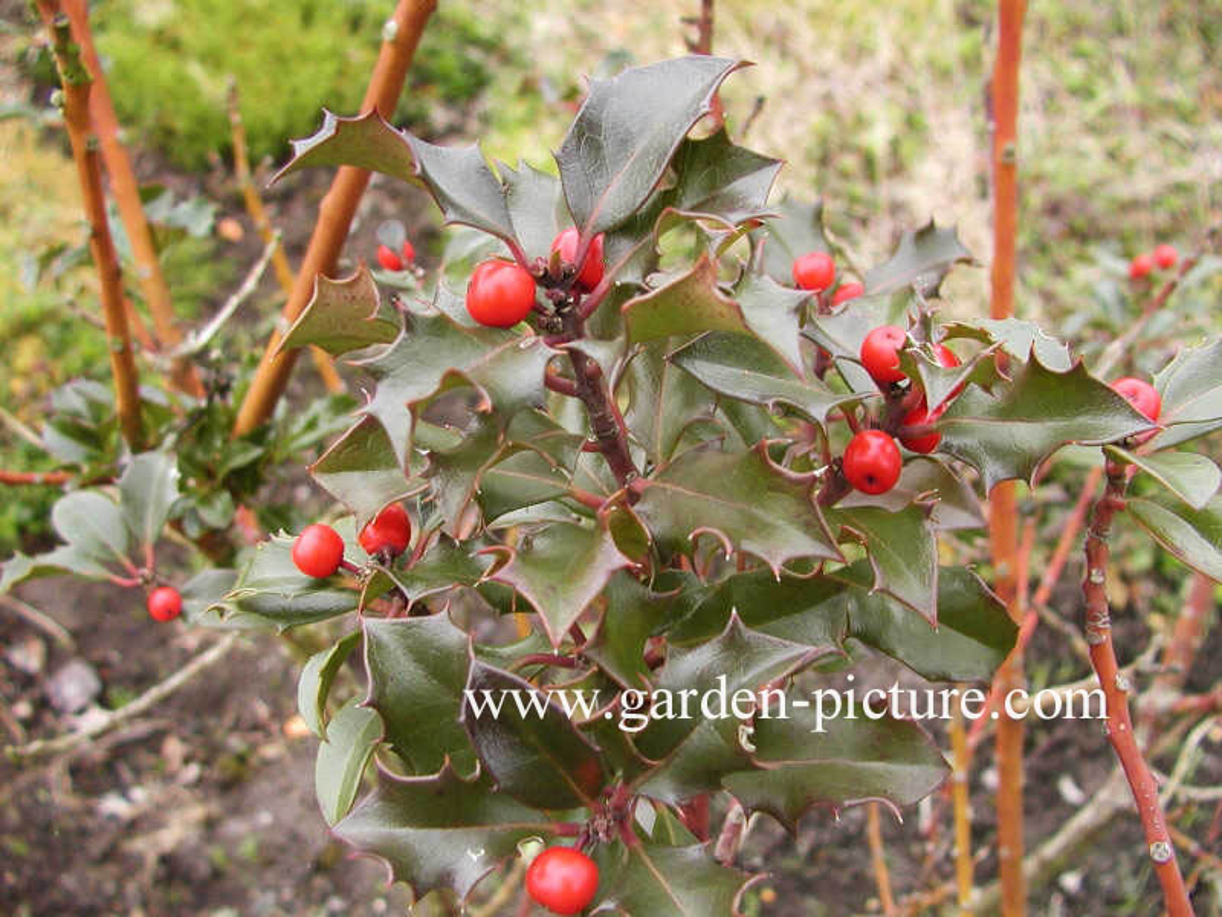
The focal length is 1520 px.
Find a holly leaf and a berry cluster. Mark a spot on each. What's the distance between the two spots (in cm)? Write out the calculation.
Holly leaf: at (863, 619), depth ≈ 23.7 cm
Berry cluster: at (520, 283), depth ≈ 19.3 cm
Gap in the image plane ≈ 7.0 cm
Depth gap = 23.7 − 19.3 = 4.4 cm
Total distance = √(gap in the image plane² + depth gap²) = √(7.0² + 4.4²) = 8.3 cm
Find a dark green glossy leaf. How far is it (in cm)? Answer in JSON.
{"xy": [834, 763], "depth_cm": 22.3}
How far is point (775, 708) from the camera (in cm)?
22.9
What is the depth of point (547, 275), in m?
0.202
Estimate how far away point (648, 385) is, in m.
0.231
